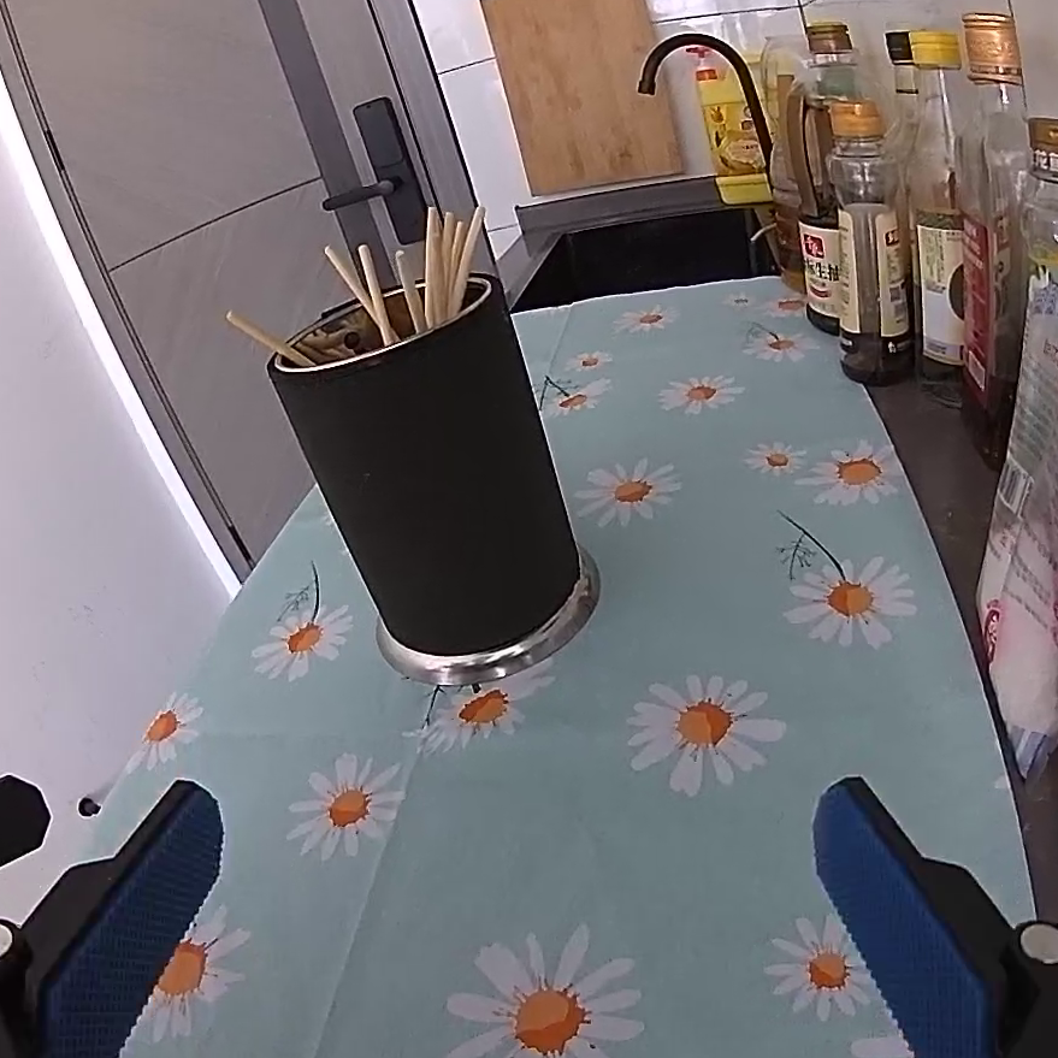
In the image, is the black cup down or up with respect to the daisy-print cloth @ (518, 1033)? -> up
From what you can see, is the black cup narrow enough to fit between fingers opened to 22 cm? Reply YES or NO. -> YES
